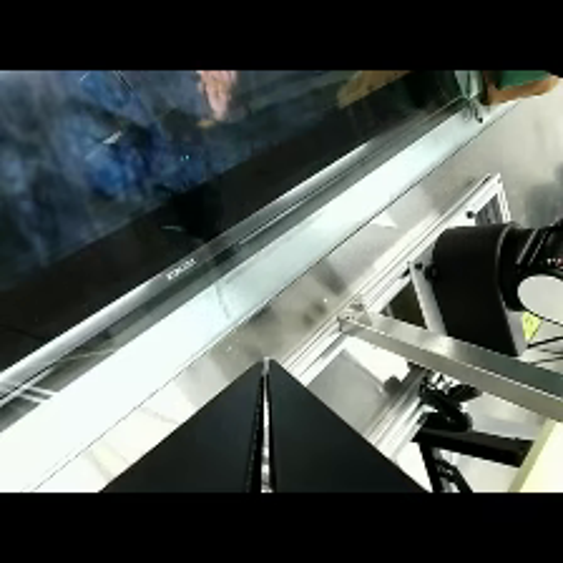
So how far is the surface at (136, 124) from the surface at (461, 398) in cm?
42.8 centimeters
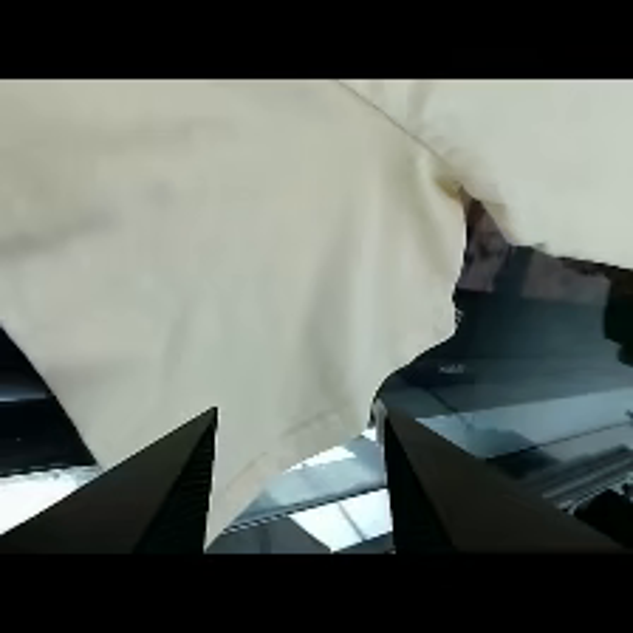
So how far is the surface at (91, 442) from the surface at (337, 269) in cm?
11.5 centimeters
